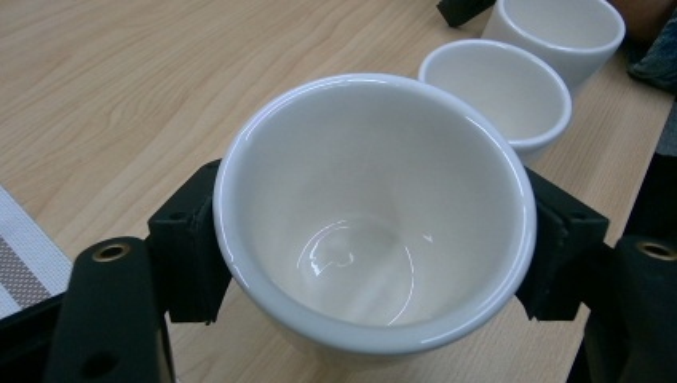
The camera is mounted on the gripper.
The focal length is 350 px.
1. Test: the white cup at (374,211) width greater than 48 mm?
Yes.
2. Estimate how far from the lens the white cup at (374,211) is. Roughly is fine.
Depth: 12 cm.
